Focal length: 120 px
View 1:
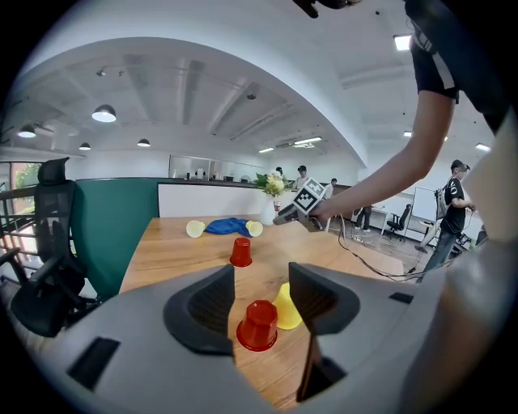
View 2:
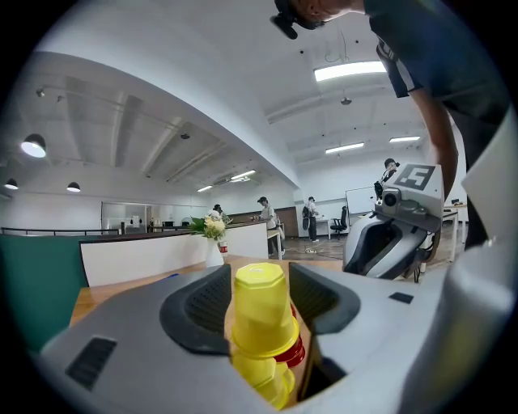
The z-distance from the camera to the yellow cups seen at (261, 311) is 0.08 meters.
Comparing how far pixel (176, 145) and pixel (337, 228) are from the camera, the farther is pixel (337, 228).
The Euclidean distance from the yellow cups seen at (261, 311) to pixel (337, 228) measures 4.96 meters.
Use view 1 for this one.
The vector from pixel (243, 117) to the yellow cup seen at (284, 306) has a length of 4.97 meters.
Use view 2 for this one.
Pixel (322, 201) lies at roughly 4.50 meters from the camera.
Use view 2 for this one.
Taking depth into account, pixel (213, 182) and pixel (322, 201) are 4.91 meters apart.
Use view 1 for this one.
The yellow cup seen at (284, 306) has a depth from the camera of 0.19 meters.
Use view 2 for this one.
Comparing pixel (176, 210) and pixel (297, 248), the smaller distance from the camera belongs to pixel (297, 248).
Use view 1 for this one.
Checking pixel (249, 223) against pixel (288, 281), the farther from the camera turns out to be pixel (249, 223).
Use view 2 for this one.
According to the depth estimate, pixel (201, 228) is 0.57 meters from the camera.
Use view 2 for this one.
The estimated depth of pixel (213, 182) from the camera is 5.57 meters.
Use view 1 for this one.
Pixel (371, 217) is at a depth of 3.40 meters.
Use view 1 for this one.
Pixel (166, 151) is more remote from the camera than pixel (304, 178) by 1.61 meters.
